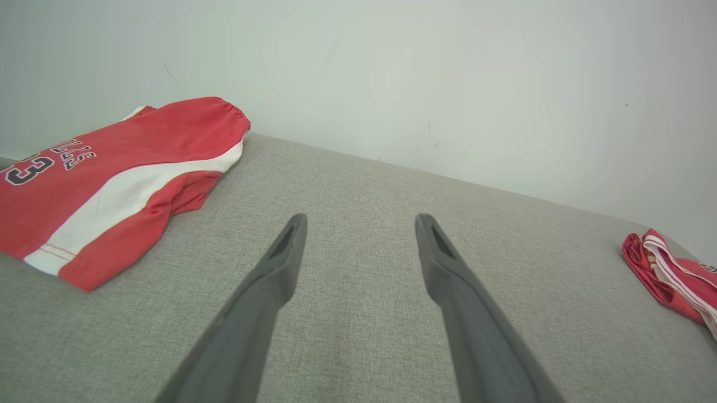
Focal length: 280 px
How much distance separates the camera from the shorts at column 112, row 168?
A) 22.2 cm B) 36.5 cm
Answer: A
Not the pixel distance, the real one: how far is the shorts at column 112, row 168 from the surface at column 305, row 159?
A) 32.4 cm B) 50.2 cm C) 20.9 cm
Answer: C
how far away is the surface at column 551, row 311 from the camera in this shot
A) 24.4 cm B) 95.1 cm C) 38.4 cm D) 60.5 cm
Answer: A
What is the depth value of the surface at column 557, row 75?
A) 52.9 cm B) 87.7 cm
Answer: A
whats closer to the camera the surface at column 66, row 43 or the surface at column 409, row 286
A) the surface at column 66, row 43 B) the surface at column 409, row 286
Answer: B
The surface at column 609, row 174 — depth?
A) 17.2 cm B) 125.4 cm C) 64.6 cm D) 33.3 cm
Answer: C
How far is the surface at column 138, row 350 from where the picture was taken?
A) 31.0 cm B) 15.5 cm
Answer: B
